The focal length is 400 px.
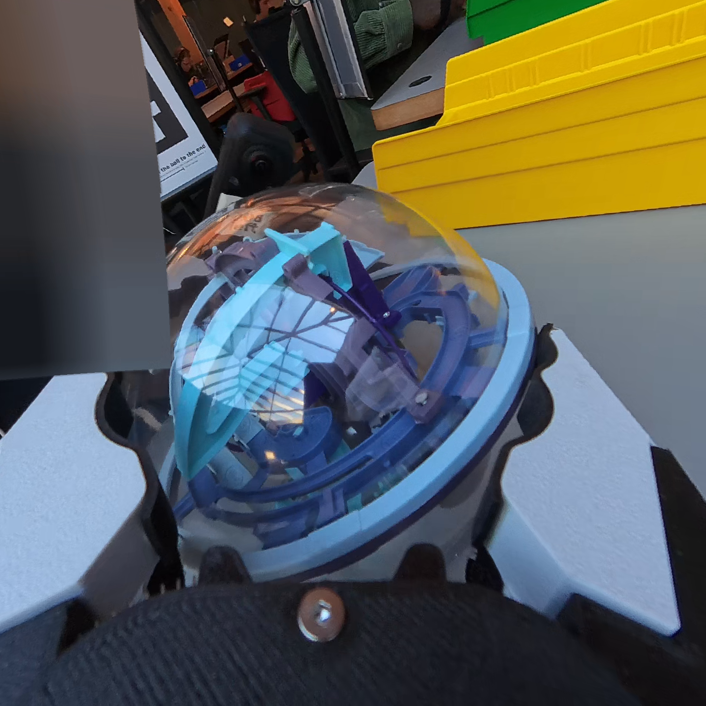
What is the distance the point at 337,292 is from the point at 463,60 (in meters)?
0.469

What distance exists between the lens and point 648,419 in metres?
0.204

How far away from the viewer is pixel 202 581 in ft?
0.187

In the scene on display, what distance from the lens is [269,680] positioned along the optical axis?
1.80 inches

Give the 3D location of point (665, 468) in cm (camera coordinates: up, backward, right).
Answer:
(-2.1, -7.9, 5.8)

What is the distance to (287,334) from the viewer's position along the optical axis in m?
0.111

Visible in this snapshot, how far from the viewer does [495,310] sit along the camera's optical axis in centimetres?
12.5

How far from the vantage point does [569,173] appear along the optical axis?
0.304 m

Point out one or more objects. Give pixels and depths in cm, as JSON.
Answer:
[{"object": "maze ball", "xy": [337, 378], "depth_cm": 11.0}, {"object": "yellow bin", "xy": [596, 113], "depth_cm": 26.5}, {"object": "grey table", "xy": [673, 301], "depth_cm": 24.4}]

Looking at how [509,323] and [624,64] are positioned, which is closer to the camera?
[509,323]

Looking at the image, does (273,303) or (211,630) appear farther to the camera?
(273,303)

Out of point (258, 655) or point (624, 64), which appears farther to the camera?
point (624, 64)

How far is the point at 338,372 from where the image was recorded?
110 millimetres

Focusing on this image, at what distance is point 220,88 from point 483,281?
223.7 centimetres

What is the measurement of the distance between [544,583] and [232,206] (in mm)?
147

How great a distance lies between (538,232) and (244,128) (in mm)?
246

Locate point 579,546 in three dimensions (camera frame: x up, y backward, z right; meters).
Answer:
(-0.030, -0.065, 0.035)

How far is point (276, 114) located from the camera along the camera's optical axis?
2.434 metres
